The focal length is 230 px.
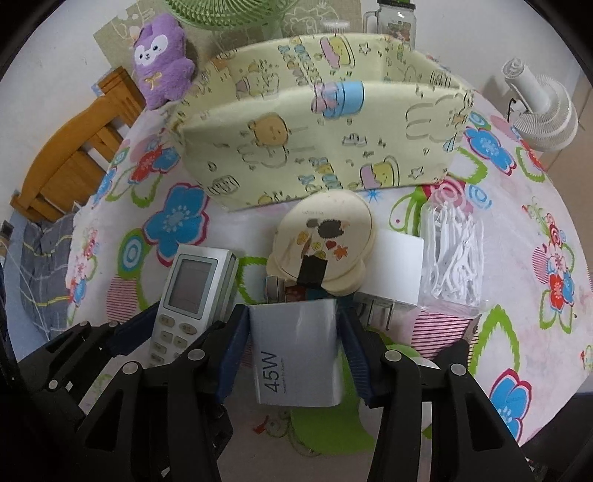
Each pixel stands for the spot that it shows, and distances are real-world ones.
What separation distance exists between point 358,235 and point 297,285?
0.048 m

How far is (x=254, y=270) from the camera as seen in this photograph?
0.171m

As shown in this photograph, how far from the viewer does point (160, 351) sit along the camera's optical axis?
0.395ft

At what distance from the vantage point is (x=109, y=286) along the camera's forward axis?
19.2 centimetres

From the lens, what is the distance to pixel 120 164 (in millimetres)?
289

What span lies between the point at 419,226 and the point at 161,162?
31.3cm

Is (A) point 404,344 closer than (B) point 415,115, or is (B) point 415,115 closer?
(B) point 415,115

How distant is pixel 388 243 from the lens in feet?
0.444

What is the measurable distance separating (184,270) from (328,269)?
0.313 ft

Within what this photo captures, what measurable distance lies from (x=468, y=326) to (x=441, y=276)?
5.0cm

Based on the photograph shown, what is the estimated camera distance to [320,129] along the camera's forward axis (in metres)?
0.116

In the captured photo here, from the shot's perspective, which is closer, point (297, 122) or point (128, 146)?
point (297, 122)

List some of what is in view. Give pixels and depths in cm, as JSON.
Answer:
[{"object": "fabric bin", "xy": [319, 145], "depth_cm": 12.7}]

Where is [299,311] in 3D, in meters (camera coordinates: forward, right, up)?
(0.114, 0.002, -0.029)

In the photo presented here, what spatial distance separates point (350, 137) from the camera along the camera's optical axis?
0.398 ft

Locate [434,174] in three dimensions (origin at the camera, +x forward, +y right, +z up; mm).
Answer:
(153, 114, 65)

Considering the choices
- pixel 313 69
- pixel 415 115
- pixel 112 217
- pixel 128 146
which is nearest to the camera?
pixel 415 115

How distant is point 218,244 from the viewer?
0.607ft
